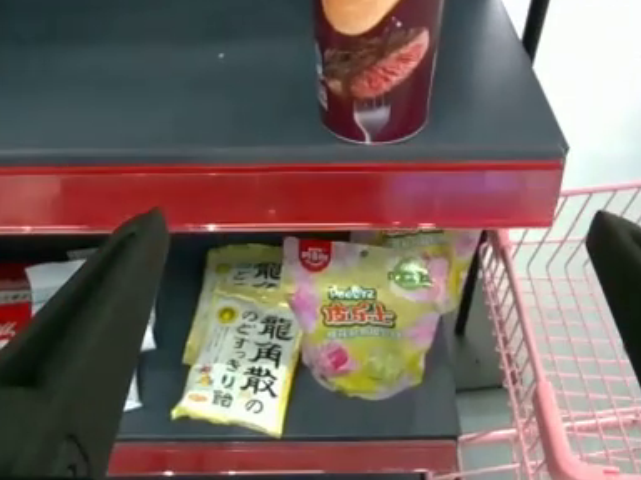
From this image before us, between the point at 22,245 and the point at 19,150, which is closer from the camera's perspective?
the point at 19,150

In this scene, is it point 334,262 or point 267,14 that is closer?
point 267,14

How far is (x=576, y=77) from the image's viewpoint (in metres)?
2.01

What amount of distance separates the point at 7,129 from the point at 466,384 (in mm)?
1021

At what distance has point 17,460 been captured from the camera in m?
0.07

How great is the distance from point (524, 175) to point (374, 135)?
8.8 centimetres

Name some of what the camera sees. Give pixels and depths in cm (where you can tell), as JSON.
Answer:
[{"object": "shelf", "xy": [219, 197], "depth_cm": 31.6}, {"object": "cart", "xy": [580, 467]}]

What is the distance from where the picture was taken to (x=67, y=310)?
0.301 ft

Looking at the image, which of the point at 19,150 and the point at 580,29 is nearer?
the point at 19,150

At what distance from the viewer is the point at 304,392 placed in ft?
2.16

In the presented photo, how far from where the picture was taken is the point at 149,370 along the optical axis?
0.68 m

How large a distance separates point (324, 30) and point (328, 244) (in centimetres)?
30.8

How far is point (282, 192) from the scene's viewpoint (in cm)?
31.3

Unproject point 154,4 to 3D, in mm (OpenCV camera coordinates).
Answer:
(-138, -196, 458)

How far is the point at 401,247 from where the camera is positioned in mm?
555

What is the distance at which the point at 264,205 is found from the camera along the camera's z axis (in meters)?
0.32

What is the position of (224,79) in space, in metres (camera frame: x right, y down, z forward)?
(-0.064, -0.107, 0.368)

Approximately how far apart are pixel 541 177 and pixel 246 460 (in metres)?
0.48
